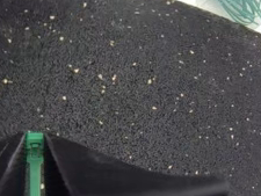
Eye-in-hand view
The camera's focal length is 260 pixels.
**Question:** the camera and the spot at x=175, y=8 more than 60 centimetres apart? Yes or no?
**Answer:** No.

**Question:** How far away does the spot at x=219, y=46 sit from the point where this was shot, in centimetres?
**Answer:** 42.1

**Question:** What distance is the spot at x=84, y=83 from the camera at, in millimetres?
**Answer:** 331

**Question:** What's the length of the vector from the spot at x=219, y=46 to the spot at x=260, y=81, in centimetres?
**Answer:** 10.2

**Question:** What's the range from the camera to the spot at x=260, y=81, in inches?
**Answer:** 17.1

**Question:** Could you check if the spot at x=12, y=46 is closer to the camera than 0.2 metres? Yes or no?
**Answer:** No.

